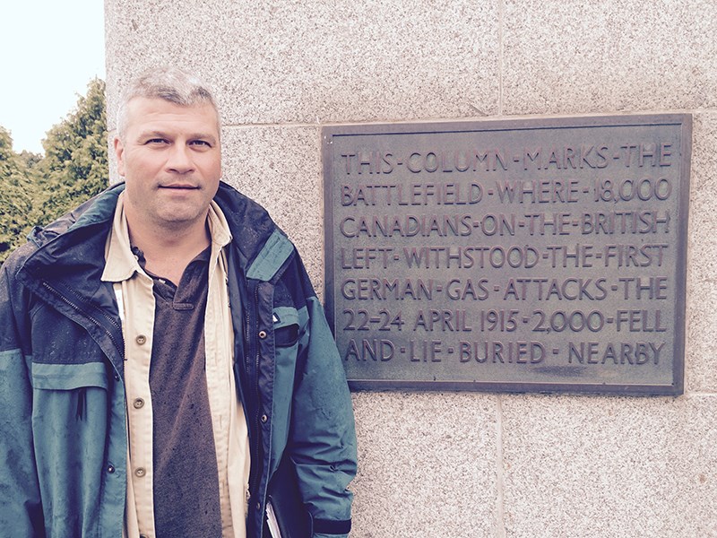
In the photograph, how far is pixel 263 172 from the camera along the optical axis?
2719 millimetres

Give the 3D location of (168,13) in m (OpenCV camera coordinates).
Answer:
(-0.87, -1.17, 2.70)

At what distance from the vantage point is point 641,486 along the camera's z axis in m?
2.63

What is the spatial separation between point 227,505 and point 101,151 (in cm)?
1189

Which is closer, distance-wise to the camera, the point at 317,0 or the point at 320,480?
the point at 320,480

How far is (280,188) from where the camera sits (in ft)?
8.90

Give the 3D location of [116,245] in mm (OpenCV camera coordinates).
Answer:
(-825, -81, 2020)

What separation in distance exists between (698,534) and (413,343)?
1.52m

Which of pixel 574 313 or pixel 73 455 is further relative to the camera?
pixel 574 313

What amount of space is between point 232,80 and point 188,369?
1.40 metres

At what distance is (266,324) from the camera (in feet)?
6.63

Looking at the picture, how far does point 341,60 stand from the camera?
105 inches

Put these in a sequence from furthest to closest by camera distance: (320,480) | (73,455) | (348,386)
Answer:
(348,386) > (320,480) > (73,455)

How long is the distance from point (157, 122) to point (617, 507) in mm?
2487

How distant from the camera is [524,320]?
2.60 m

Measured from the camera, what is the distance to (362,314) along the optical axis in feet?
8.77

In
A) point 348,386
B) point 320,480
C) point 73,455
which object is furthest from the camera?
point 348,386

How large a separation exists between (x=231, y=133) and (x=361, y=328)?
108 centimetres

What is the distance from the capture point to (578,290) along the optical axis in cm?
257

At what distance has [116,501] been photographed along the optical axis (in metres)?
1.86

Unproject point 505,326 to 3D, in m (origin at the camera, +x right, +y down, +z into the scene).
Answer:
(0.64, 0.25, 2.61)

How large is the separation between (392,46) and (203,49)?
86 cm

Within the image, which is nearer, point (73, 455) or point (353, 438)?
point (73, 455)
